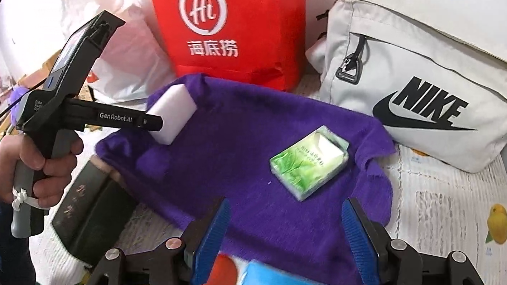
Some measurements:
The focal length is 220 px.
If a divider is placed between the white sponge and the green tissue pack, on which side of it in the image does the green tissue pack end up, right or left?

Right

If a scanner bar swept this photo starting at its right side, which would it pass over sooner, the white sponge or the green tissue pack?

The green tissue pack

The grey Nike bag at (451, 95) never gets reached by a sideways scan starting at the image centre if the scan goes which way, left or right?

Left

